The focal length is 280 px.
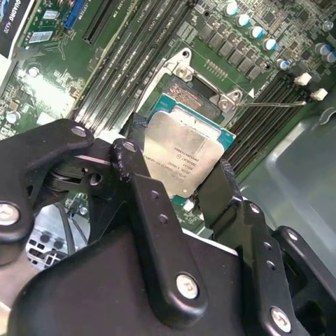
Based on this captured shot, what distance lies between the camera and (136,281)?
0.067 m

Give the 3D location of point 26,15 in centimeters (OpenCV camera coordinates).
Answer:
(-7.6, -8.2, 14.4)

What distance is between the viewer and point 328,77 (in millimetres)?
238

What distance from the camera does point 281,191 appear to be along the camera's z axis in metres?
0.231

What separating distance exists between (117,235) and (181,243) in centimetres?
1.8

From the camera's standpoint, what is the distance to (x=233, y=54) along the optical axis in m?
0.219

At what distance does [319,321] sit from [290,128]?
0.641 ft

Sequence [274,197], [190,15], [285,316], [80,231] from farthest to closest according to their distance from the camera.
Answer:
[80,231], [274,197], [190,15], [285,316]

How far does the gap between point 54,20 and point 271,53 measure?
166 millimetres

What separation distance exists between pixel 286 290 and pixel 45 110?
0.749ft

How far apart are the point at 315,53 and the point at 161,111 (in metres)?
0.168

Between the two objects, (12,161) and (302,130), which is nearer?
(12,161)

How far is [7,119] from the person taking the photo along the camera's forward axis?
0.236m

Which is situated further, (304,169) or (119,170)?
(304,169)

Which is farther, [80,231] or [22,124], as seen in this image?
[80,231]

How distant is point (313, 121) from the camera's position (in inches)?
9.70

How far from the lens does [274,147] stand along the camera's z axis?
0.868 ft

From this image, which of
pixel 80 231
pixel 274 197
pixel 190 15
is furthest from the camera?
pixel 80 231

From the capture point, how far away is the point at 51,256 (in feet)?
1.016

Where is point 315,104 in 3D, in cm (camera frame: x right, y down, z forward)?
(13.0, -5.6, 24.6)

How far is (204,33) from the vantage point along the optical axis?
0.694ft

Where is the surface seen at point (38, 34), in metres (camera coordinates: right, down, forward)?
(-0.079, -0.082, 0.165)

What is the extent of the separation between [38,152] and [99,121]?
164 mm
